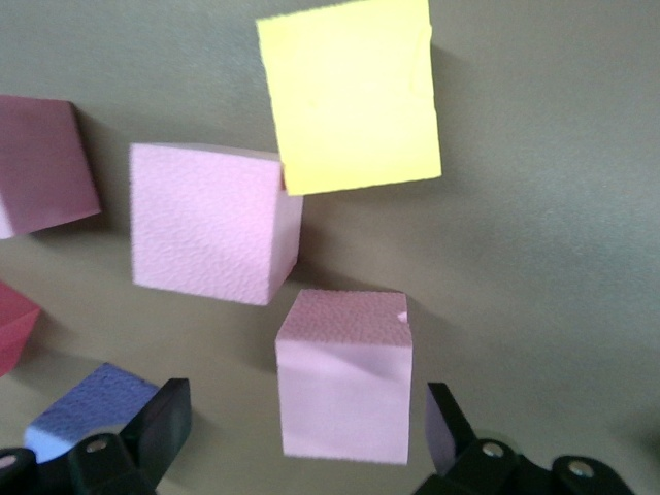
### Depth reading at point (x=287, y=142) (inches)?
5.9 in

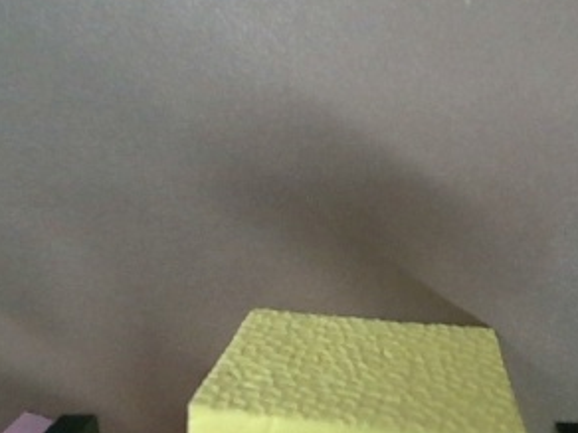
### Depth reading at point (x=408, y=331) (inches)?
7.1 in

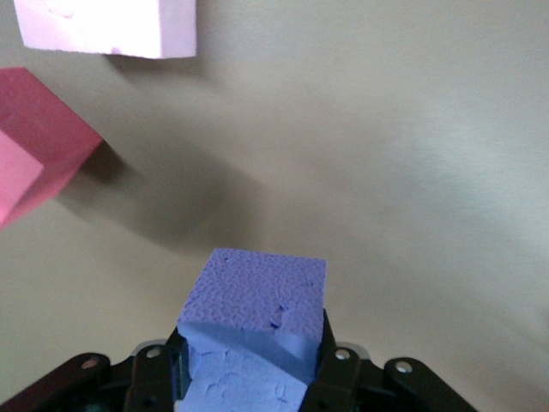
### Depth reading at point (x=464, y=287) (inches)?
10.2 in

